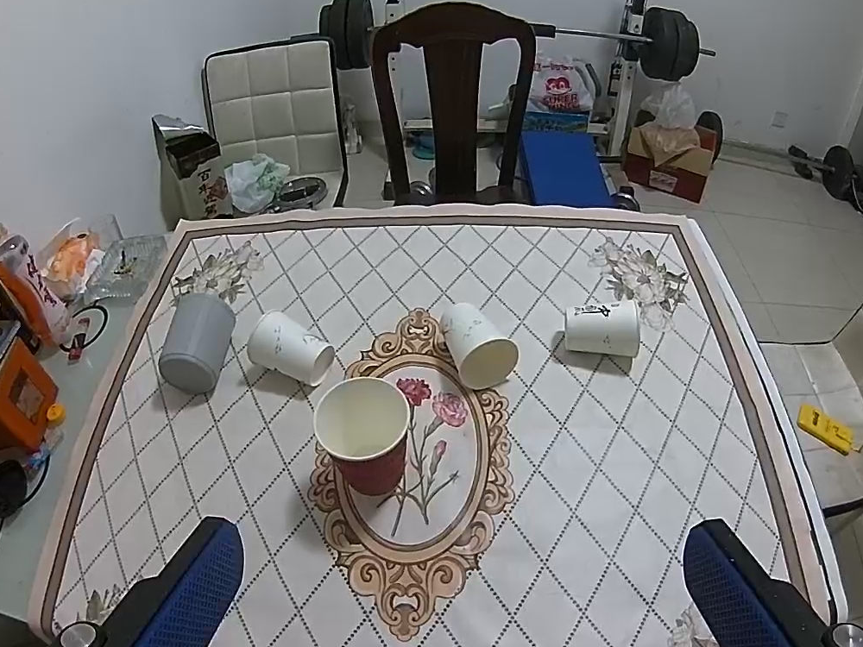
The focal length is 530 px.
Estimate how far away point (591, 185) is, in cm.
180.6
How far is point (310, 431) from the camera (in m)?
0.59
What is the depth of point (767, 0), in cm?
179.1
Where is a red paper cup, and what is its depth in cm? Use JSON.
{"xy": [362, 417], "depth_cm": 47.9}
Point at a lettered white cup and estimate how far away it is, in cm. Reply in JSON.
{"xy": [482, 354], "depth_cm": 58.6}
